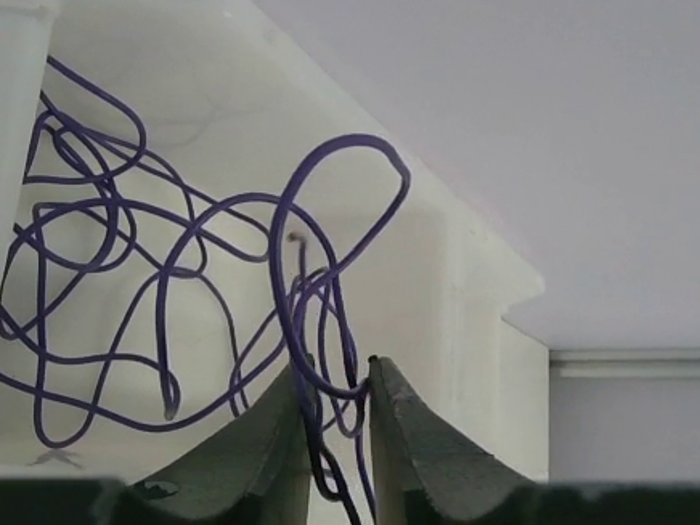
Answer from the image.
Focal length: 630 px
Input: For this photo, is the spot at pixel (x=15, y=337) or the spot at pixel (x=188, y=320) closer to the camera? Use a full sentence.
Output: Looking at the spot at pixel (x=15, y=337) and the spot at pixel (x=188, y=320), what sits nearer the lens is the spot at pixel (x=15, y=337).
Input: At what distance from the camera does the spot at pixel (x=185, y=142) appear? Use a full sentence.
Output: Relative to the camera, the spot at pixel (x=185, y=142) sits at a depth of 201 mm.
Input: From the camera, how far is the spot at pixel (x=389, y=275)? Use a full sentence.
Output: From the viewpoint of this photo, the spot at pixel (x=389, y=275) is 253 mm away.
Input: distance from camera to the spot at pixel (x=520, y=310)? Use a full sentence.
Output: Looking through the camera, the spot at pixel (x=520, y=310) is about 500 mm away.
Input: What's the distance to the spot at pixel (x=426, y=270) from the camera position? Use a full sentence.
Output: Seen from the camera, the spot at pixel (x=426, y=270) lies at a depth of 248 mm.
